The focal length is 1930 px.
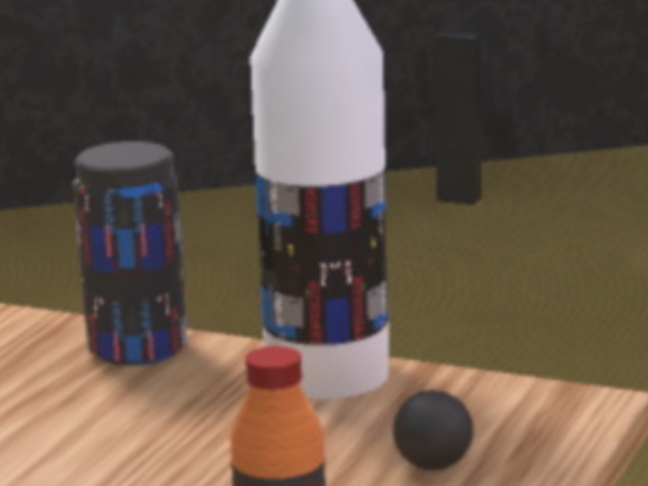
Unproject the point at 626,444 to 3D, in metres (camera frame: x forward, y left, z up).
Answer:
(1.282, -0.200, -0.133)

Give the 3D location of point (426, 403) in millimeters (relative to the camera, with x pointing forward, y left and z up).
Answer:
(1207, -64, -100)

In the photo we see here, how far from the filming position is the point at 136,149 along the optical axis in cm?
139.6

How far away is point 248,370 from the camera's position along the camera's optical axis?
102.4 cm

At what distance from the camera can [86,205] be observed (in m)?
1.368

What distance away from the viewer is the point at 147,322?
1389 millimetres

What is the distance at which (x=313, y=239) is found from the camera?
1300 millimetres

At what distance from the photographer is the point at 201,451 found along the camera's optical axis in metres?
1.264

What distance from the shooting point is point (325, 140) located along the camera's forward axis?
127.8 cm

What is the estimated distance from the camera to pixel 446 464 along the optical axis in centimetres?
121.1

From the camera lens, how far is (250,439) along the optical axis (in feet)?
3.361

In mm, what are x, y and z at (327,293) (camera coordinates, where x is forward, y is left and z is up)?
(1313, -2, -34)
